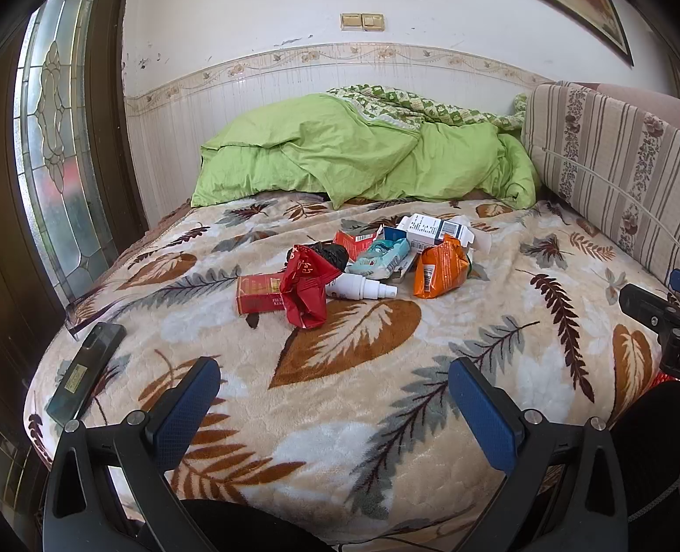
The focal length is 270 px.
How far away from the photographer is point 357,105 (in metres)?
0.71

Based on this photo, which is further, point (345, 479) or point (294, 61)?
point (294, 61)

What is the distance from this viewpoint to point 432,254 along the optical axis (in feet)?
1.01

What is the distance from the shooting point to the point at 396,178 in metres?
0.70

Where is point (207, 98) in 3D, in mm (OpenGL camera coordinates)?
(-525, 718, -812)

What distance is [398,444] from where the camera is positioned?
0.16m

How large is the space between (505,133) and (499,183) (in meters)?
0.23

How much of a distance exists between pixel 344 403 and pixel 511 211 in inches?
27.39

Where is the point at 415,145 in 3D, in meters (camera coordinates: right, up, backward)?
(0.220, 0.377, -0.696)

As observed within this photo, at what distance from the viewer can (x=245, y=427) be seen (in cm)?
17.6

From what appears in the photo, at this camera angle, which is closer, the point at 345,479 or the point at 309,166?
the point at 345,479

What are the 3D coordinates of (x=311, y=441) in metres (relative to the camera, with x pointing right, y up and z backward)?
(-0.020, -0.120, -0.168)

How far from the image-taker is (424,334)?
25.3cm

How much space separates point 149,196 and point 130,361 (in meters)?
1.06

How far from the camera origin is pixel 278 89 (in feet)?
2.73

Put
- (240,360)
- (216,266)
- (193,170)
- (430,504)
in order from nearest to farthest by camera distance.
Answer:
(430,504)
(240,360)
(216,266)
(193,170)

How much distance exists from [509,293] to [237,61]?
3.775ft

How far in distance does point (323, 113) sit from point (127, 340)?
710 millimetres

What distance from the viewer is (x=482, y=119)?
2.372 feet

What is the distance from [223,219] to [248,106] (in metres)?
0.57

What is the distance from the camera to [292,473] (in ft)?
0.48

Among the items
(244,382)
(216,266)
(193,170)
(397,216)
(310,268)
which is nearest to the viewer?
(244,382)

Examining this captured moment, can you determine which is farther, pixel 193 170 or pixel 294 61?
pixel 193 170
